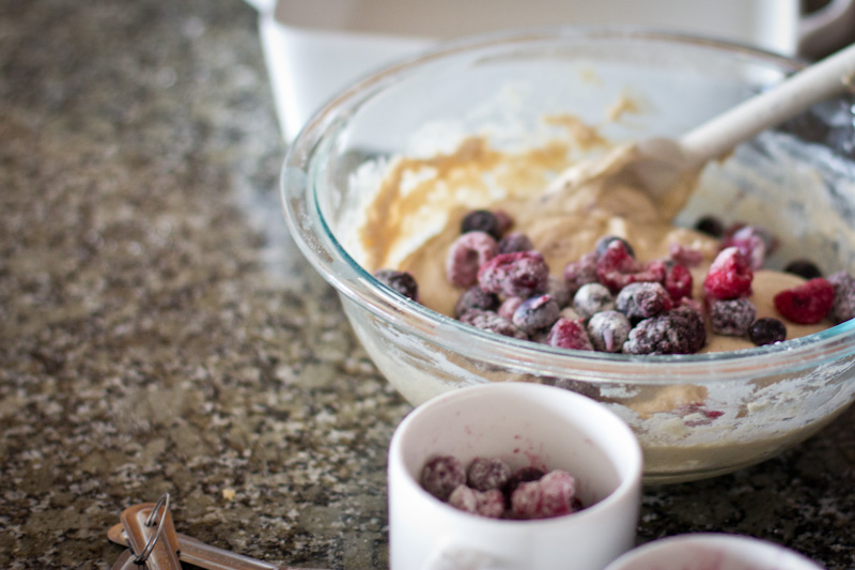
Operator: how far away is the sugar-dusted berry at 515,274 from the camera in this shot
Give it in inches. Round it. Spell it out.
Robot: Fourteen inches.
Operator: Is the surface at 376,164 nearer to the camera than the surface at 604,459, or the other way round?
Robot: The surface at 604,459.
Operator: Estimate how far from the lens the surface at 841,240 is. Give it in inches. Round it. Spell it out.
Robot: Sixteen inches.
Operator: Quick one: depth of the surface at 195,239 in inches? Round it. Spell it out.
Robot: Eighteen inches.
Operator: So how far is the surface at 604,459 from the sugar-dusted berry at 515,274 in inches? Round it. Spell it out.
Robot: Three inches.
